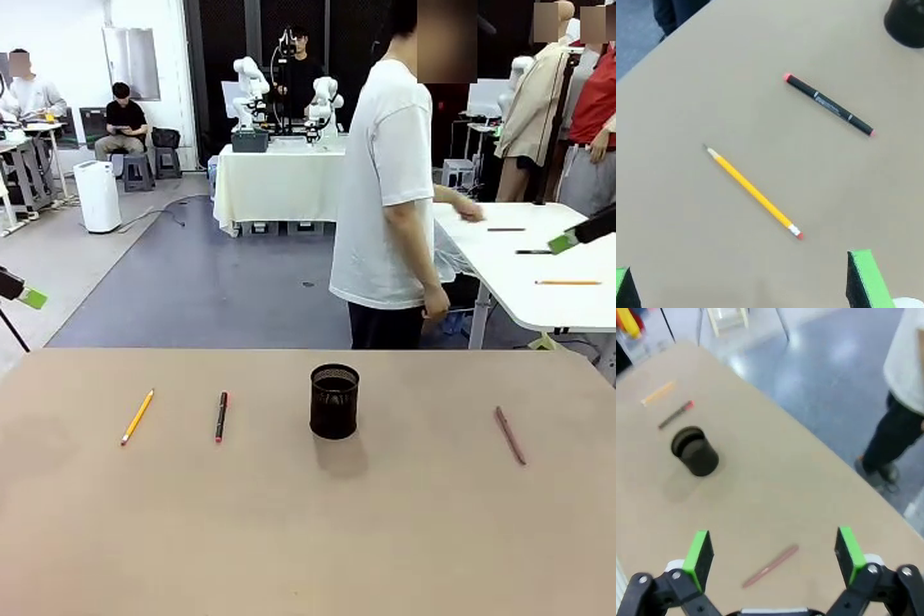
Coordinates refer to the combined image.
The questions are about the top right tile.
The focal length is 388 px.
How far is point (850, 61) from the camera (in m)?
0.510
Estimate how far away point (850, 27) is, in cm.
53.1
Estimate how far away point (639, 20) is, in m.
1.733
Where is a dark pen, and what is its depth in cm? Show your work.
Location: (829, 104)
Opposite edges: (786, 76), (872, 133)
Apparent span = sqrt((872 - 786)^2 + (133 - 76)^2) = 103 px
True span ≈ 13.2 cm
Distance from the camera = focal length * true span / apparent span = 388 * 13.2 / 103 = 49.7 cm
